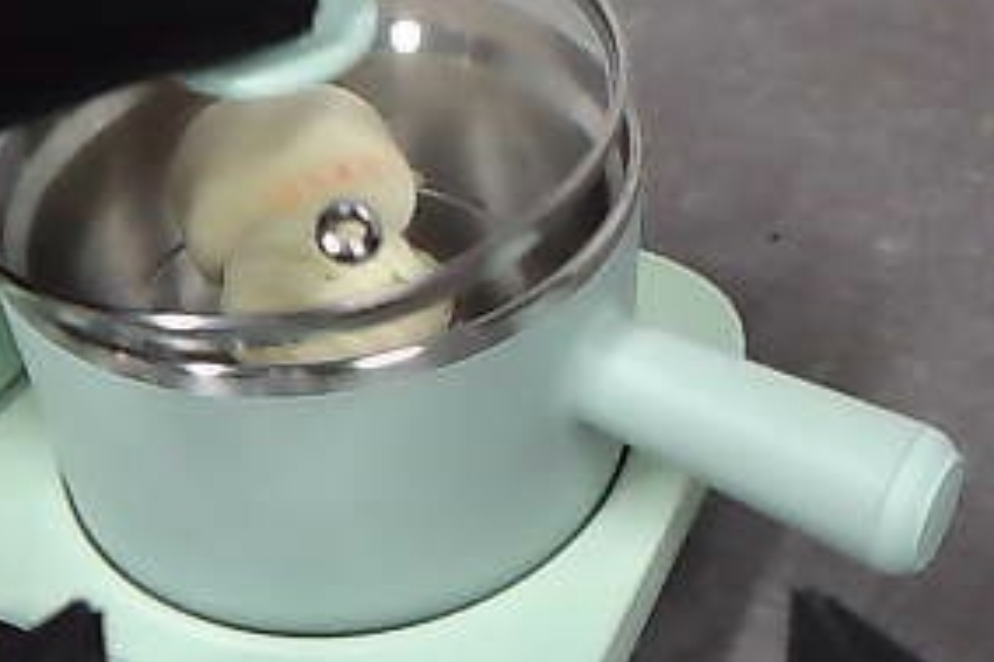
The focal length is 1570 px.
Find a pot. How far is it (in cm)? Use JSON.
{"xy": [334, 495], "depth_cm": 34.0}
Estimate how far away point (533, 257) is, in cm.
33.4
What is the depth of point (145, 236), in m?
0.402
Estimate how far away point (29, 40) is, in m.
0.305
